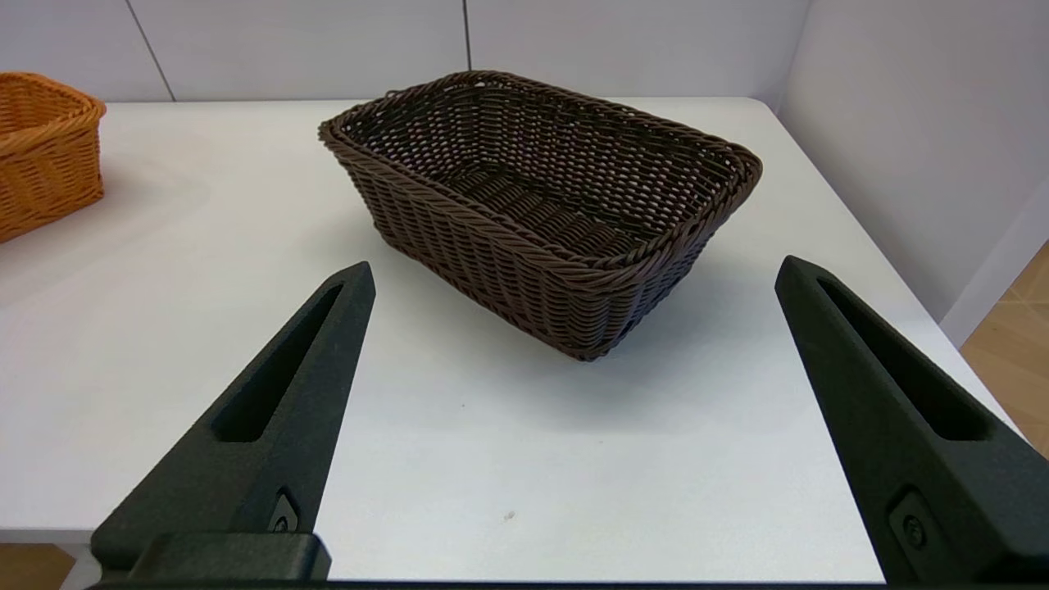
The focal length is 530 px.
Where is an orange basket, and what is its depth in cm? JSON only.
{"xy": [45, 147], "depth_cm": 51.3}
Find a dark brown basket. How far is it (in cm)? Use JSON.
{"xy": [541, 206], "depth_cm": 53.7}
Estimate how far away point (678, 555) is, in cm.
29.1
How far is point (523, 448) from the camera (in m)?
0.345
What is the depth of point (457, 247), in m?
0.406
